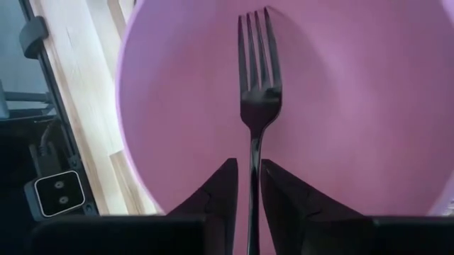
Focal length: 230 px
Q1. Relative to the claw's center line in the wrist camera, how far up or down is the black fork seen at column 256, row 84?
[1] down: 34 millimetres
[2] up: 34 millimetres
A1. [2]

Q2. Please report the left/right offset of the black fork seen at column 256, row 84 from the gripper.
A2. right: 5 millimetres

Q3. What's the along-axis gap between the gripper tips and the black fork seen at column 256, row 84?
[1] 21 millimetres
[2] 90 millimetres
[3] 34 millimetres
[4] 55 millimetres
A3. [3]

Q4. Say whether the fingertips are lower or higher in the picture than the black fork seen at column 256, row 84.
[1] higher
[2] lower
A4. [2]

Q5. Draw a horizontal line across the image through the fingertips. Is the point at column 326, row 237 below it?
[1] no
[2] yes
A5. [2]

